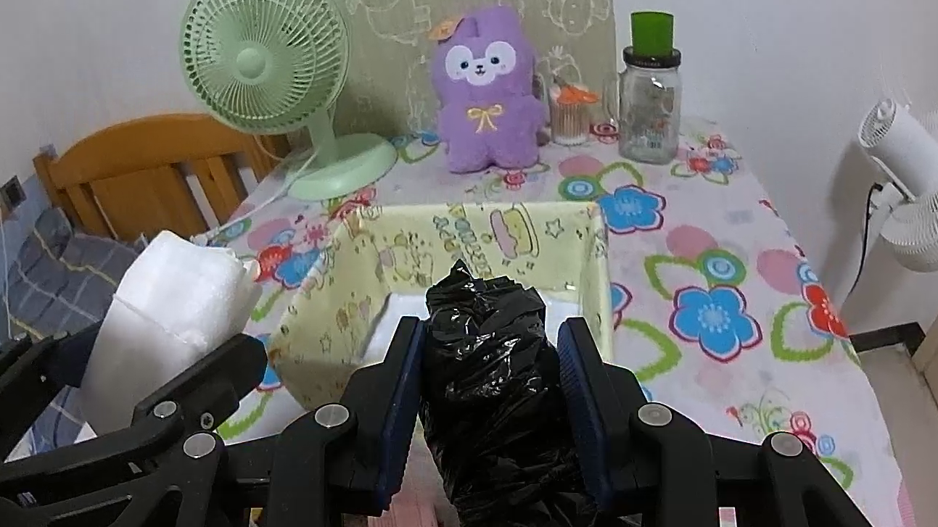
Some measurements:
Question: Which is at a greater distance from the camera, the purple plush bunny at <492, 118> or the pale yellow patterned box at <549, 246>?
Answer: purple plush bunny

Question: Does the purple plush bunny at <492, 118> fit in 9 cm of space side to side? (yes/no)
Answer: no

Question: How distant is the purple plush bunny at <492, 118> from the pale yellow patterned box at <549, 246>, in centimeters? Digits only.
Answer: 25.3

